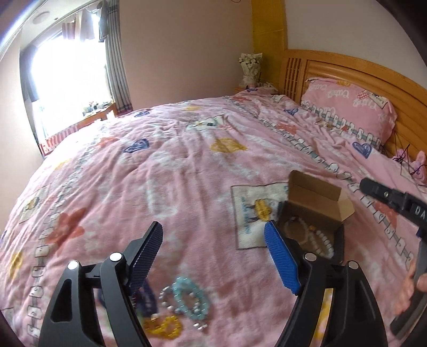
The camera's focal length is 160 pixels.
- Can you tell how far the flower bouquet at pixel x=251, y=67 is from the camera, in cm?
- 135.5 cm
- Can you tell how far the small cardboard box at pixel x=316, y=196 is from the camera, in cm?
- 35.4 cm
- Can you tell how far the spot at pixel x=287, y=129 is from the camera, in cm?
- 68.8 cm
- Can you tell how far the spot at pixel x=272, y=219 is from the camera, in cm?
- 32.7 cm
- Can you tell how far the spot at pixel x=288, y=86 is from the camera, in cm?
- 117.2 cm
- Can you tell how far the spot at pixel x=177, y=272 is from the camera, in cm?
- 25.4 cm
